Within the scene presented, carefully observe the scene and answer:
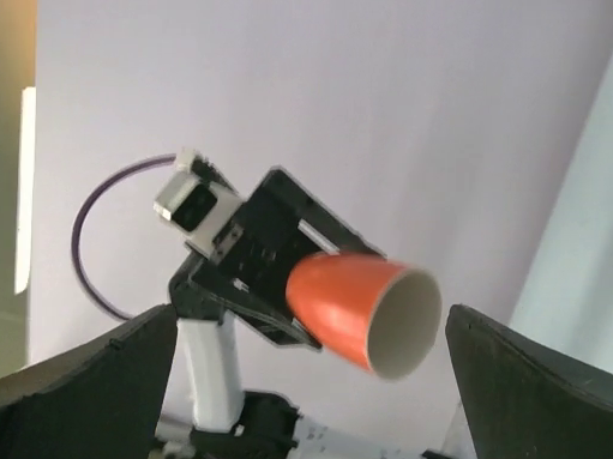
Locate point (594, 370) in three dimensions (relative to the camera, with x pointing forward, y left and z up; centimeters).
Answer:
(8.7, -5.5, -2.7)

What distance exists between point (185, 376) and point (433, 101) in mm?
772

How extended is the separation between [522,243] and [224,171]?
564 millimetres

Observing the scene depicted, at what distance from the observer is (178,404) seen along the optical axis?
3.498ft

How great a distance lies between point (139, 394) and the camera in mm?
116

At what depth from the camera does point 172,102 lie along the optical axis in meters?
0.849

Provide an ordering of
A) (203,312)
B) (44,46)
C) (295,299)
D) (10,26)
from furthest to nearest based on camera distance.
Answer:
1. (10,26)
2. (44,46)
3. (203,312)
4. (295,299)

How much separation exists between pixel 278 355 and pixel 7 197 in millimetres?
796

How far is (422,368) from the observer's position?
3.083ft

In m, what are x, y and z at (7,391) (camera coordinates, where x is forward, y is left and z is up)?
(0.077, 0.050, -0.027)

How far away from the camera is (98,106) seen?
34.05 inches

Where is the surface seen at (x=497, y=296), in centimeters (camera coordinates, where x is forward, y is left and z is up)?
(88.6, -36.6, -12.9)

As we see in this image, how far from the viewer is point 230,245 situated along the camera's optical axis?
1.347ft

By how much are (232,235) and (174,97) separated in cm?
52.3

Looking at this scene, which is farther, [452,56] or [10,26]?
[10,26]

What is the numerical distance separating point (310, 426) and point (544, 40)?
70.7 cm

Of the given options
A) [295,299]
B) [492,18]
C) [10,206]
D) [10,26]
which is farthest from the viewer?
[10,206]

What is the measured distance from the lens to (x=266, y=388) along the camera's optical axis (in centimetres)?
99.1

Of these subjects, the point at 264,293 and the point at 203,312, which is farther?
the point at 203,312

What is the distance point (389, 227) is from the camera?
87.2 centimetres

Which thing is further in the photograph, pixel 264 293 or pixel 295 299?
pixel 264 293

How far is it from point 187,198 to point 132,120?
1.828 feet

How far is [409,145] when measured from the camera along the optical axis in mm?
830
